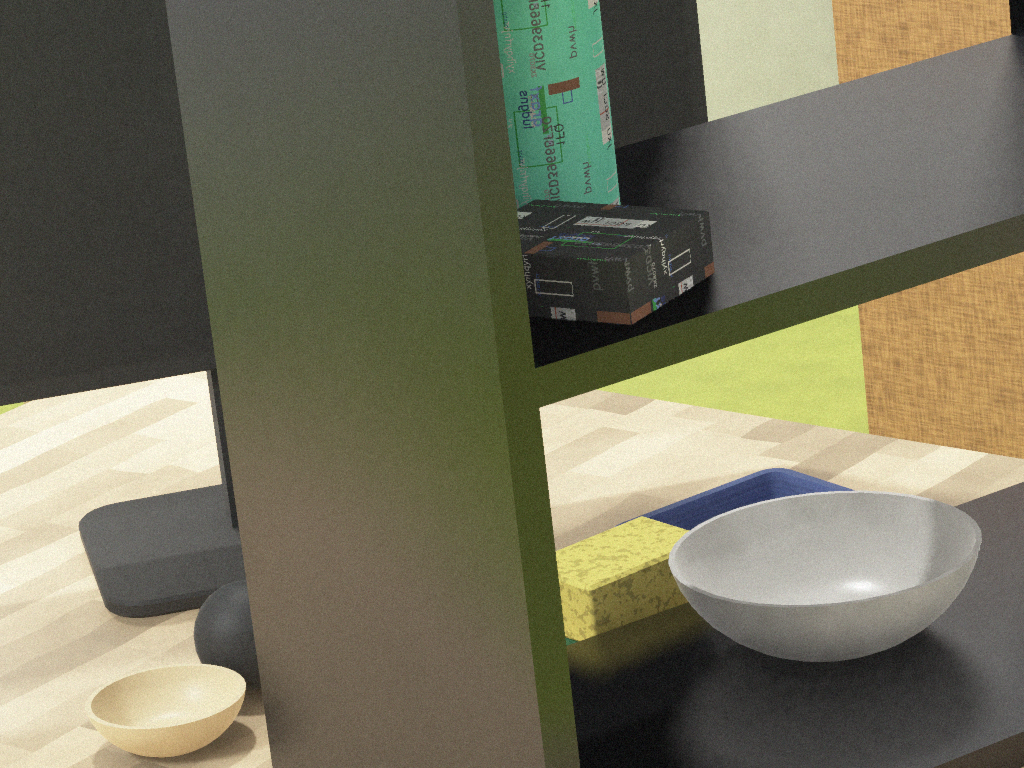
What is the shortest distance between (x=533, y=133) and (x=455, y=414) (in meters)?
0.170

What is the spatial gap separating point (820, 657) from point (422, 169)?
41.0 centimetres

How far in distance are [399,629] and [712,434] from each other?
1.954 ft

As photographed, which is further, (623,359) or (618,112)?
(618,112)

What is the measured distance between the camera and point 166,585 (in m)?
2.232

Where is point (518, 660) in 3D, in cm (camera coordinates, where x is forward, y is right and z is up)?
(174.7, 0.3, -11.9)

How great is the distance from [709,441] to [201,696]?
43.6cm

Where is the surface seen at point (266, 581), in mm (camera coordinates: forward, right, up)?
(1933, -117, -94)

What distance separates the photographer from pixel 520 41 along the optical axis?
183.0 centimetres

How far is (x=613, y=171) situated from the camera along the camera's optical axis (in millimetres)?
1878

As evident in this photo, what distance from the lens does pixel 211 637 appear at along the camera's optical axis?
2077 millimetres

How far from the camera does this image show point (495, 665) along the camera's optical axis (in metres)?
1.766

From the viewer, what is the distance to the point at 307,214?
1800mm

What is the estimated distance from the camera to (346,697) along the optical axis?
6.217 feet

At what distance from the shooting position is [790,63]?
17.643ft

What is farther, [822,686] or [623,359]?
[822,686]

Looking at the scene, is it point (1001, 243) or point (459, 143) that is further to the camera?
point (1001, 243)
